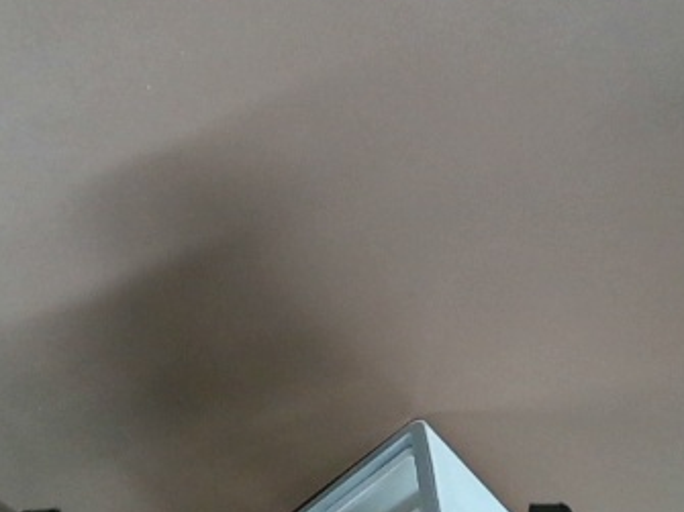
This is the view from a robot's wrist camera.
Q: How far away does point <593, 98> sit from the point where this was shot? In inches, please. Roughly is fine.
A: 18 in
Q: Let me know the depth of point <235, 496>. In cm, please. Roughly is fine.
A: 56 cm
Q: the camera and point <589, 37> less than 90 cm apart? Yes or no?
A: Yes
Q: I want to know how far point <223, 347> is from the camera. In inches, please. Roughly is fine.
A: 20 in
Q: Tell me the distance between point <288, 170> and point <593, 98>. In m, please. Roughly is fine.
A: 0.19 m
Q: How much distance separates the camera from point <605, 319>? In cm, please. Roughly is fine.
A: 51 cm
